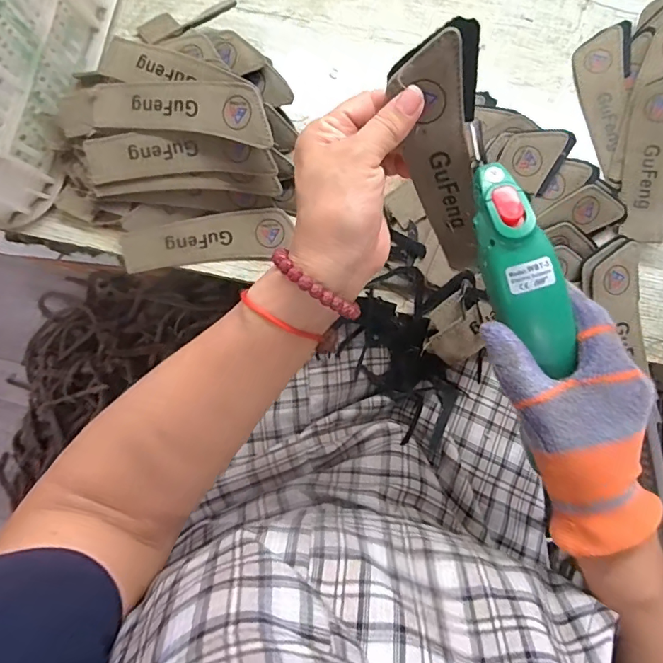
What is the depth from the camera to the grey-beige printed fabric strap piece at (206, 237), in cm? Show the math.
Edges: (120, 248), (292, 232)
Actual span across the view ≈ 15.2 cm
Span in the image = √((292 - 120)² + (248 - 232)²) = 173 px
Focal length ≈ 470 px
Depth = focal length × actual span / span in the image = 470 × 15.2 / 173 = 41.3 cm
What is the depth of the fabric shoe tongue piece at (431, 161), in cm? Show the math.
Edges: (457, 17), (456, 270)
Actual span across the view ≈ 16.0 cm
Span in the image = √((457 - 456)² + (270 - 17)²) = 253 px
Depth = focal length × actual span / span in the image = 470 × 16.0 / 253 = 29.7 cm
